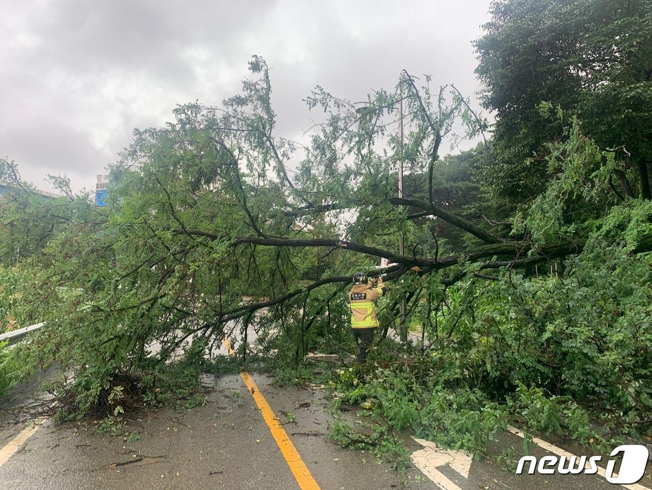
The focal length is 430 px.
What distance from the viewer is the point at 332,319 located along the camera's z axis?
26.1 feet

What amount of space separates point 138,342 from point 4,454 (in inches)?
70.4

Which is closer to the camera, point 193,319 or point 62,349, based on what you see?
point 62,349

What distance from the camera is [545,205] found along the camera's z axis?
6184 mm

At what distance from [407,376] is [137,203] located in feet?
13.7

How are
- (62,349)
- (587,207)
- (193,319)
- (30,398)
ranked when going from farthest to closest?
(587,207) > (193,319) > (30,398) > (62,349)

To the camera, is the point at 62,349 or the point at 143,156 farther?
the point at 143,156

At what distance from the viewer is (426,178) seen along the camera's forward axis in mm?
7086

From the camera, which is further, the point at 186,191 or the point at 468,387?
the point at 186,191

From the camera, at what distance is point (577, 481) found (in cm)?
331

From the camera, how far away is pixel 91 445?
160 inches

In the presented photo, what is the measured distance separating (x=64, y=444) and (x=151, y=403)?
3.83 feet

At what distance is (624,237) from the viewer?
576 cm

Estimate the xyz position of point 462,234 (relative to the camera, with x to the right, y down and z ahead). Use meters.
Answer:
(10.36, -0.81, 32.69)

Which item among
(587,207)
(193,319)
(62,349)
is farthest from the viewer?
(587,207)

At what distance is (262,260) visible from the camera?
7.86m

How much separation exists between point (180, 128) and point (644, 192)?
1701 centimetres

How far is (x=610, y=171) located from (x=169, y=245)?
6543 mm

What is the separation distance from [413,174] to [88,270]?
4.95 metres

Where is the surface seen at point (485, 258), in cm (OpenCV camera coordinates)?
(284, 24, 765)

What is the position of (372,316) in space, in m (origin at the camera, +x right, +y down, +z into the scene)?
(0.72, 1.11, 6.66)

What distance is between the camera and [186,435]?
432 centimetres

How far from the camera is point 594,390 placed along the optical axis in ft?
15.8
